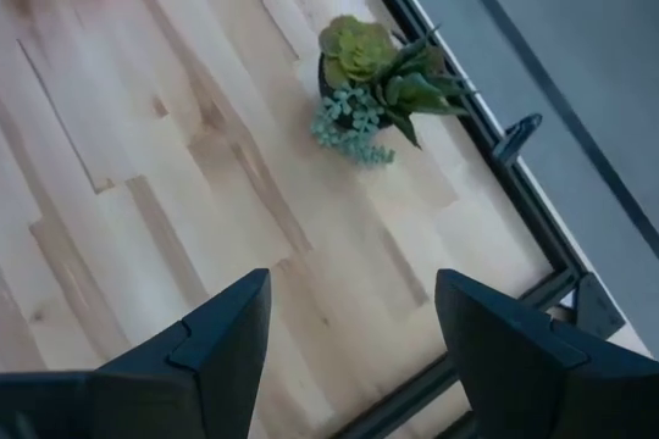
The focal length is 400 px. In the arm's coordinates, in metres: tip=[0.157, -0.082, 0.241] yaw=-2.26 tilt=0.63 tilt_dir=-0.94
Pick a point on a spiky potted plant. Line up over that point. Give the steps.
Spiky potted plant: pixel (383, 79)
Where the gripper would land: (287, 311)
Gap right in the image ~ 0.069 m
Gap up in the image ~ 0.187 m
Image right, in the arm's axes = (cos(yaw), sin(yaw)) = (cos(-2.26), sin(-2.26)) = (-0.636, -0.772)
Image up, in the arm's axes = (-sin(yaw), cos(yaw)) = (0.772, -0.636)
Move = gap right * image right + gap up * image up = 0.069 * (-0.636, -0.772) + 0.187 * (0.772, -0.636) = (0.100, -0.172) m
Goal = tip + move = (0.157, -0.082) + (0.100, -0.172) = (0.257, -0.254) m
Distance to move = sqrt(0.100**2 + (-0.172)**2) = 0.199 m
Lined up before the move (within 0.02 m)? 0.199 >= 0.02, so no
